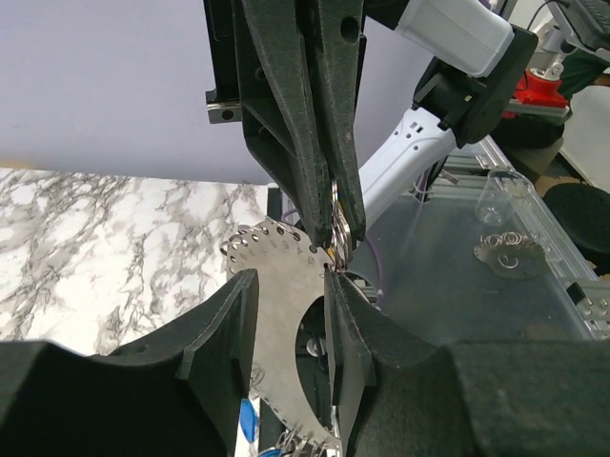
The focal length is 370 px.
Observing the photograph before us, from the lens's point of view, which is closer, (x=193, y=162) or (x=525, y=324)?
(x=525, y=324)

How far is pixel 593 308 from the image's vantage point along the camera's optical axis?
63.0 cm

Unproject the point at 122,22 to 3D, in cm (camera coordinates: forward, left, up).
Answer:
(56.9, 28.6, 32.5)

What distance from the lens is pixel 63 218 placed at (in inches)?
24.89

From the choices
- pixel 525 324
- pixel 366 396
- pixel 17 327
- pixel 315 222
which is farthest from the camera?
pixel 525 324

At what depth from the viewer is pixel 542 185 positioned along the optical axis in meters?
2.248

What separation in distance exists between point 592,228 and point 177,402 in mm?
1391

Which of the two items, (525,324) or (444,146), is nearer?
(444,146)

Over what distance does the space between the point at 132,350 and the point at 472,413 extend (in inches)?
2.46

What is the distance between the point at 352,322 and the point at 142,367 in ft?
0.175

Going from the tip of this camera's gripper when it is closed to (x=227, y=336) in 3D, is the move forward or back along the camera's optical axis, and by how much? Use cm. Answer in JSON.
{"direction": "back", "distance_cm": 5.0}

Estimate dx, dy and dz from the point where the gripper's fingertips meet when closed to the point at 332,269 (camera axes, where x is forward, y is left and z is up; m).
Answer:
(0.011, -0.017, 0.003)

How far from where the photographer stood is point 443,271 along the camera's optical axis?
2.175ft

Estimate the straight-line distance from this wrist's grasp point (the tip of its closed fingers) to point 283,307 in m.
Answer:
0.040

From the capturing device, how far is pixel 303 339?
1.734 feet

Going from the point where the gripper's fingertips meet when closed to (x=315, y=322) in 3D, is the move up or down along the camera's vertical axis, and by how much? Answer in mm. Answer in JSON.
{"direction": "down", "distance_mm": 112}

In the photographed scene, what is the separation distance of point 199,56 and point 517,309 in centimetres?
67.8

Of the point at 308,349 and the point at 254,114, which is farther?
the point at 308,349

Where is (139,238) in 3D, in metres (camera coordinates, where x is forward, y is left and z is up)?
(0.624, 0.283, -0.009)

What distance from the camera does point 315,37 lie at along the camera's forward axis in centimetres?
14.3

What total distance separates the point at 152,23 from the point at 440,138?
47.1 cm

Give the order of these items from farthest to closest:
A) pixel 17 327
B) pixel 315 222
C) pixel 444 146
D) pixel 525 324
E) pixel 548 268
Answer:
pixel 548 268 → pixel 525 324 → pixel 17 327 → pixel 444 146 → pixel 315 222

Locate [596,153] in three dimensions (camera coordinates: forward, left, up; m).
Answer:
(2.355, -1.837, 0.506)

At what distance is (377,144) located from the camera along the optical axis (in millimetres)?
759

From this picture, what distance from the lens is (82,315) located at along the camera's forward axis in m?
0.516

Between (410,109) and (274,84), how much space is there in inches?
14.02

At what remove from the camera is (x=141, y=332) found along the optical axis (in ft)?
1.672
